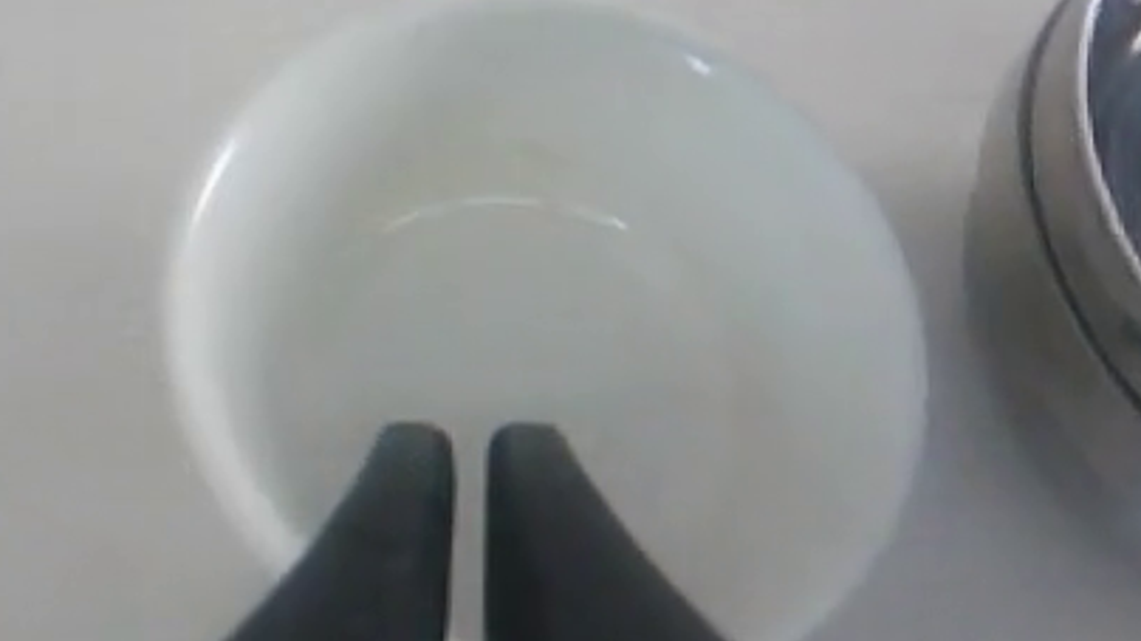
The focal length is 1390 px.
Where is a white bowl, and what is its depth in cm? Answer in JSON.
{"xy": [501, 207], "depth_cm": 28.4}
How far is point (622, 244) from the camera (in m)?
0.285
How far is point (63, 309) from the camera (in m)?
0.277
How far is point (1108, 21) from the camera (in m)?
0.270
